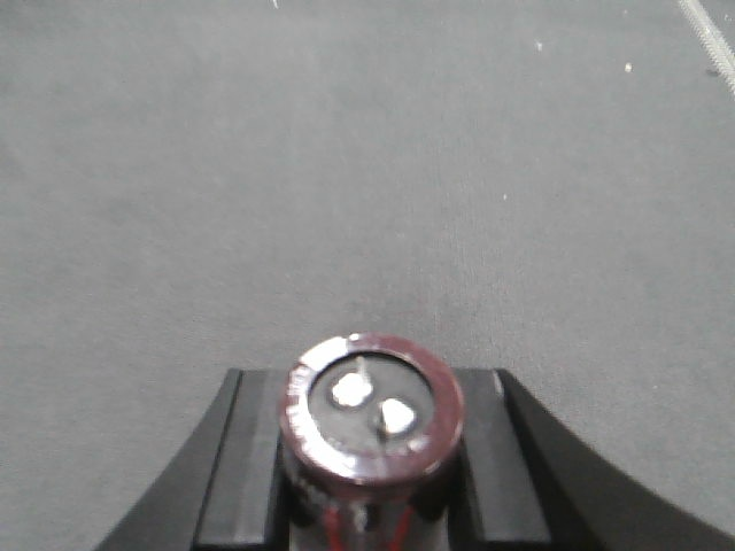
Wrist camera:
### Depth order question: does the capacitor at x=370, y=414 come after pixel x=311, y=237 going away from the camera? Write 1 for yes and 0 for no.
0

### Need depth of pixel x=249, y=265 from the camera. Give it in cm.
Around 42.7 cm.

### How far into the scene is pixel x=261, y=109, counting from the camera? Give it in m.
Somewhere near 0.547 m.

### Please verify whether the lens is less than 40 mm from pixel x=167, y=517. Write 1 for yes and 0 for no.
0

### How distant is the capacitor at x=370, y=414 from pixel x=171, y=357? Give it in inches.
Best guess: 12.6 in.

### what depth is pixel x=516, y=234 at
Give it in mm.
I'd say 456 mm.

